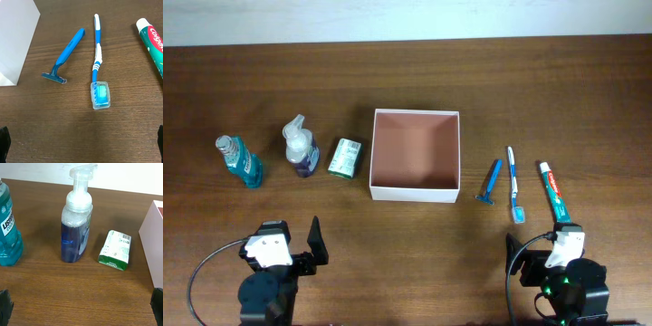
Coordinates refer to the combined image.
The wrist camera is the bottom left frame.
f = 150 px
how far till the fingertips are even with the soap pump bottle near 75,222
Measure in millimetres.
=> 155 mm
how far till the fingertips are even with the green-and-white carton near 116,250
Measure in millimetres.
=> 195 mm
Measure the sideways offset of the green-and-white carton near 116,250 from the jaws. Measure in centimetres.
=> right: 6.7 cm
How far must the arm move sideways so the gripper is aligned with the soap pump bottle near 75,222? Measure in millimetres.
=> left: 12 mm
